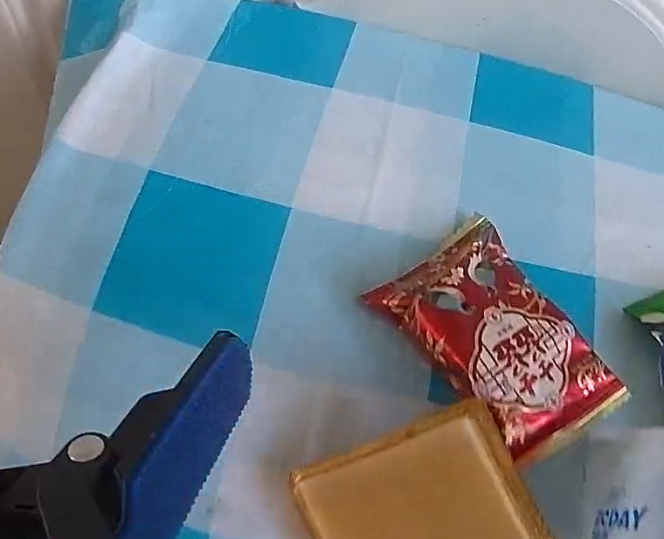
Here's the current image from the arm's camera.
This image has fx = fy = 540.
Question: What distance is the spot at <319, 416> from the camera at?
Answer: 16.1cm

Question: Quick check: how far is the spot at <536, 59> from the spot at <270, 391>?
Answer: 18.3cm

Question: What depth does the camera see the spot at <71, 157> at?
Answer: 18.8cm

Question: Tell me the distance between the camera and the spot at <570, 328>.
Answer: 15.8cm

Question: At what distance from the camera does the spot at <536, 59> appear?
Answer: 21.8cm

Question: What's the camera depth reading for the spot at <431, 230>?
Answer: 18.5cm

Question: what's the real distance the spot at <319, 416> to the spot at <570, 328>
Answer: 8.4cm

